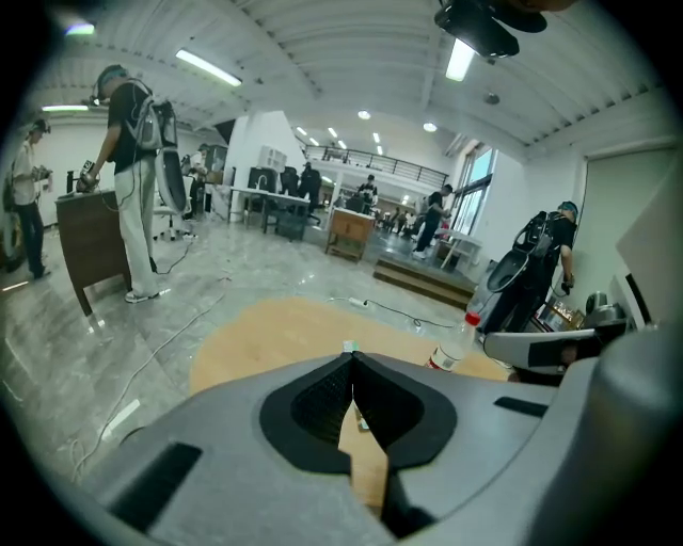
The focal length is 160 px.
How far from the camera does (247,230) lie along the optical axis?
2.724 meters

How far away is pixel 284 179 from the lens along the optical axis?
3.187 metres

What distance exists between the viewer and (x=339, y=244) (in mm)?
2827

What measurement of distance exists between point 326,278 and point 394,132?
15.785 ft

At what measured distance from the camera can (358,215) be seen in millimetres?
2315

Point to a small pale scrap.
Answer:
[347,346]

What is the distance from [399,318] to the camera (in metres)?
1.456

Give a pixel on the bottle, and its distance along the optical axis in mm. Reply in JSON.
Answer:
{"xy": [454, 341], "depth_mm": 290}

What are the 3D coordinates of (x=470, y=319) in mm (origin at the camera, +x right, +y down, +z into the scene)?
(245, 91, 274)

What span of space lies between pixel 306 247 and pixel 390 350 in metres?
2.449

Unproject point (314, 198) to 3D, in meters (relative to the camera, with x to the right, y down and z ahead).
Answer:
(-0.715, -1.600, 3.220)

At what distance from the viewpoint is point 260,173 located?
2.908m

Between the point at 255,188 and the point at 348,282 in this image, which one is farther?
the point at 255,188

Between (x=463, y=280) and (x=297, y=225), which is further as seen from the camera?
(x=297, y=225)

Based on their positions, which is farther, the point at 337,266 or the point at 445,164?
the point at 445,164

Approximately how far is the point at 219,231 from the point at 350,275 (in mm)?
2351

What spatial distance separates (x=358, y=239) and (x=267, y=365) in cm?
225.3

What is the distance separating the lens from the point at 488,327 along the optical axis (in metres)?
1.481

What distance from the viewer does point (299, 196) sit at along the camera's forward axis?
3.329m
